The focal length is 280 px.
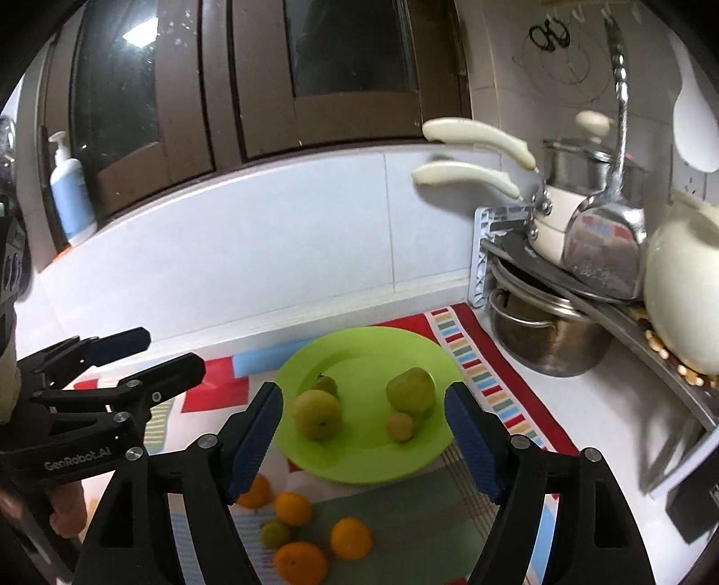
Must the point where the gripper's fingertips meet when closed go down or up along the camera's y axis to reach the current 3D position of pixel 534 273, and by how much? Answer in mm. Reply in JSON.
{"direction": "up", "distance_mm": 76}

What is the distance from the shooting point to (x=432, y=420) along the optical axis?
0.26 meters

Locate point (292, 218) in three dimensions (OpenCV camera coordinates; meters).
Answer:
(-0.086, -0.111, 0.315)

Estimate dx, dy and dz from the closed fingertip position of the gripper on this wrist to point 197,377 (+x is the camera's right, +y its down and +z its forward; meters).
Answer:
(-0.093, 0.001, 0.001)

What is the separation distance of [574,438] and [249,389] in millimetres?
400

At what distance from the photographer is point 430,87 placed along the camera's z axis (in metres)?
0.32

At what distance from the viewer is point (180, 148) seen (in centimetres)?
27.3

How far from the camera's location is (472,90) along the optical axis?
31.6 centimetres

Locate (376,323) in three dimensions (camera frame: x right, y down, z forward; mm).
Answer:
(18, 20, 402)

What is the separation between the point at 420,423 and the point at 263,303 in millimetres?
252

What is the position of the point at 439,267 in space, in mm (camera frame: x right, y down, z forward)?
(116, -63, 409)

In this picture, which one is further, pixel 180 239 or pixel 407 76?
pixel 407 76

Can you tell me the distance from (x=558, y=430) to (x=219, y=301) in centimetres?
45.0

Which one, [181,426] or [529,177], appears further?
[529,177]

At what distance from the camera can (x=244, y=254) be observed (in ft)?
1.05

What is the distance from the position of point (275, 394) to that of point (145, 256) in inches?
12.61

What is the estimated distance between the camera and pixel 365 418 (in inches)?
11.04

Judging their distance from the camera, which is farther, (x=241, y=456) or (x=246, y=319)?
(x=246, y=319)

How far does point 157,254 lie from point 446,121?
37.9 cm

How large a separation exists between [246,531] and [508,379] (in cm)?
33.5

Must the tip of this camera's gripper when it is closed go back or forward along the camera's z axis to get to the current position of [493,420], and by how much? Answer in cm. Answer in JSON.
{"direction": "back", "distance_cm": 4.6}

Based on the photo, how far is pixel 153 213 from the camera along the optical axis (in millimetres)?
254

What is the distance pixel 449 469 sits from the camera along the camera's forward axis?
221mm

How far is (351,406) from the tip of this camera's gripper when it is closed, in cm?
18.2

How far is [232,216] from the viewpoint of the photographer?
291 mm

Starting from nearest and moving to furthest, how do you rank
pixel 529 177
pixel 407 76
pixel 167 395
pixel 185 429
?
pixel 167 395 → pixel 185 429 → pixel 407 76 → pixel 529 177

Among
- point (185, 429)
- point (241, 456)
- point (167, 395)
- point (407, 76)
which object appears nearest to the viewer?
point (241, 456)
